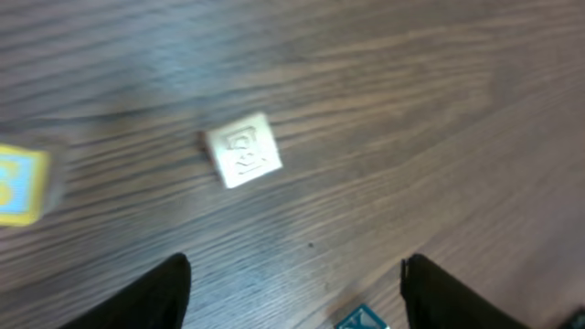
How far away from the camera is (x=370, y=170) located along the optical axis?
0.213 meters

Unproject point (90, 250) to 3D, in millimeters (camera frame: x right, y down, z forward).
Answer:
(-104, 44, 151)

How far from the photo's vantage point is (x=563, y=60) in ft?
0.943

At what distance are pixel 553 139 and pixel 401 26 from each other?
221 millimetres

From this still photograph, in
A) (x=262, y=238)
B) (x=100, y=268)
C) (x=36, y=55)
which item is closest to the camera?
(x=36, y=55)

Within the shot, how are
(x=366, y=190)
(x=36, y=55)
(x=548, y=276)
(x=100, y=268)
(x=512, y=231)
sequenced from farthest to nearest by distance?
(x=548, y=276), (x=512, y=231), (x=366, y=190), (x=100, y=268), (x=36, y=55)

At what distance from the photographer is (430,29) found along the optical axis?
21.7 cm

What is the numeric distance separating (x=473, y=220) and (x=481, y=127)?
0.275 ft

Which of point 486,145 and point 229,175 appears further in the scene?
point 486,145

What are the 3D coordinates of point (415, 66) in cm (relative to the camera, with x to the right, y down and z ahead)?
(8.9, -7.3, 21.7)

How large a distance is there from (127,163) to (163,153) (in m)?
0.018

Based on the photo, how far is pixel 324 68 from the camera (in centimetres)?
18.8

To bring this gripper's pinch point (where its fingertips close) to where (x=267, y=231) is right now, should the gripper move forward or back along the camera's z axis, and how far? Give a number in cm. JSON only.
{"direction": "forward", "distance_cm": 9.3}

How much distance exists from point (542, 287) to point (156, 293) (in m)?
0.419

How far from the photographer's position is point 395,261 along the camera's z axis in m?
0.236

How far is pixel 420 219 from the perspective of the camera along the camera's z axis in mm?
240

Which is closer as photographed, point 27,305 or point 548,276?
point 27,305

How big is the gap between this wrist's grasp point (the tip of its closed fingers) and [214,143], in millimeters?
71

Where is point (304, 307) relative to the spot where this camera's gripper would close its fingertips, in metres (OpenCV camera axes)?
(0.009, 0.066, 0.112)

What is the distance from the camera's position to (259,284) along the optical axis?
0.627ft

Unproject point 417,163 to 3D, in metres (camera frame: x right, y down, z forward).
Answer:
(0.096, -0.002, 0.230)

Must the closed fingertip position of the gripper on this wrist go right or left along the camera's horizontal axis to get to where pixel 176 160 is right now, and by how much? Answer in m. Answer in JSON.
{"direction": "left", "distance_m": 0.063}

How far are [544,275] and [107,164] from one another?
0.433 metres

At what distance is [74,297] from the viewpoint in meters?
0.151

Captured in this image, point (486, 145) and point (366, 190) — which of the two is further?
point (486, 145)

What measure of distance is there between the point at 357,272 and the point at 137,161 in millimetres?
168

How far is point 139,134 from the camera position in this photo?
0.499 feet
